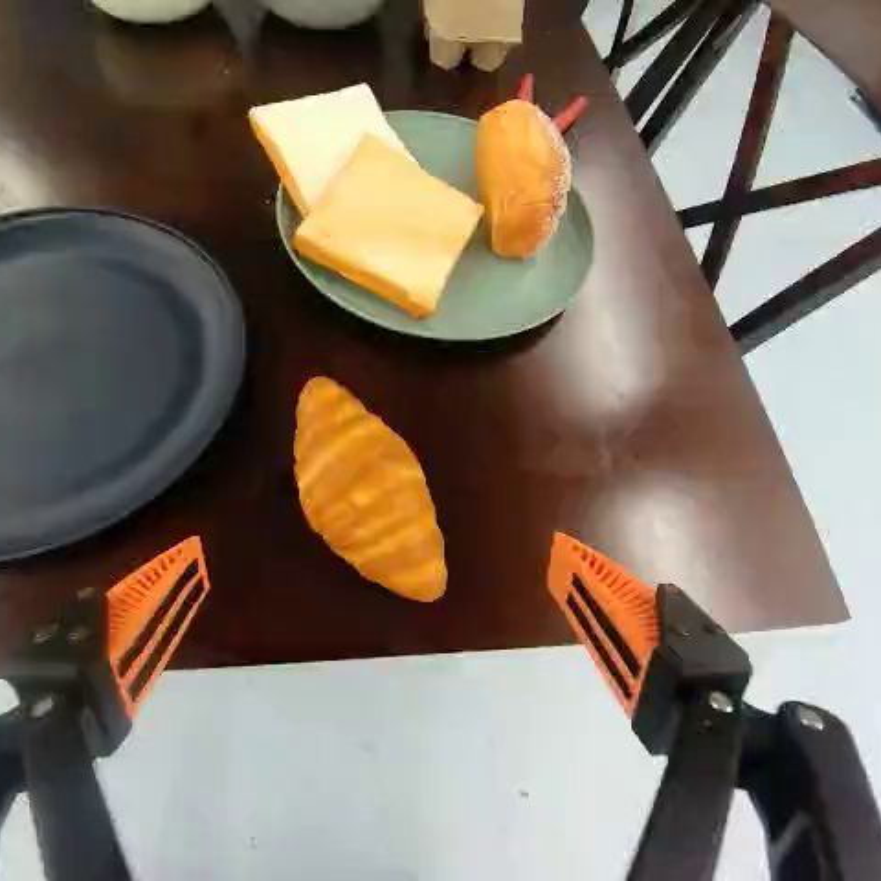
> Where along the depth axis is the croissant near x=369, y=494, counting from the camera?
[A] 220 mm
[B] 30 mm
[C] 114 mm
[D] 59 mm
A
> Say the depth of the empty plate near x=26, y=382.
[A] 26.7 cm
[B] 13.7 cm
A
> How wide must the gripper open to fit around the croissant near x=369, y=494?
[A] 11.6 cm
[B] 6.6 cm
B
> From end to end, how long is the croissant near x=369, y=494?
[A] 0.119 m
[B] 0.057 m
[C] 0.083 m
A
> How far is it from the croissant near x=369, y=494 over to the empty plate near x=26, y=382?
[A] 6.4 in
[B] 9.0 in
B
